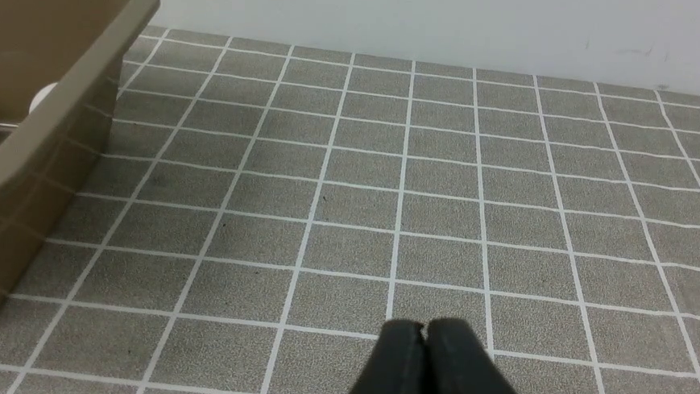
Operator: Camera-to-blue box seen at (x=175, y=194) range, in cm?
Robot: no blue box visible
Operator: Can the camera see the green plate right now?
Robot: no
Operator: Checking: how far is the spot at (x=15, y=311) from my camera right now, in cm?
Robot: 33.7 centimetres
